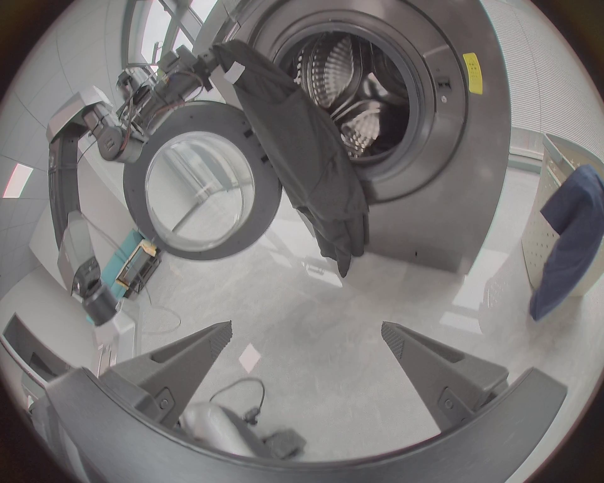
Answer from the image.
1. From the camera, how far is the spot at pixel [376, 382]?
29.6 centimeters.
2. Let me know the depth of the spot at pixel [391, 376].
29.0 centimeters.
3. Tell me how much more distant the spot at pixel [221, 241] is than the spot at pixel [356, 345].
7.9 centimeters.
